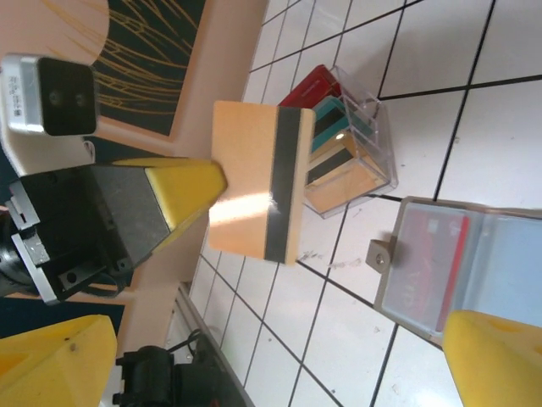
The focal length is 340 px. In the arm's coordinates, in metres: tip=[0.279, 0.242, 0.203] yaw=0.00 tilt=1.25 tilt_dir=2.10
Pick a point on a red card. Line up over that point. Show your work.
Red card: pixel (434, 265)
Spot straight below the gripper: right of the image
Error right in the image ≈ -0.058 m
Error up in the image ≈ 0.066 m
Image right, in the arm's axes = (cos(yaw), sin(yaw)) = (cos(0.00), sin(0.00)) = (1.000, 0.000)
Image up, in the arm's axes = (-sin(yaw), cos(yaw)) = (0.000, 1.000)
Move = error right · image right + error up · image up = -0.058 · (1.000, 0.000) + 0.066 · (0.000, 1.000) = (-0.058, 0.066) m
Goal = tip + move = (0.279, 0.242) + (-0.058, 0.066) = (0.221, 0.308) m
Length of the move = √((-0.058)² + 0.066²) = 0.088 m
Lined up before the move (within 0.02 m)? 0.088 ≥ 0.02, so no
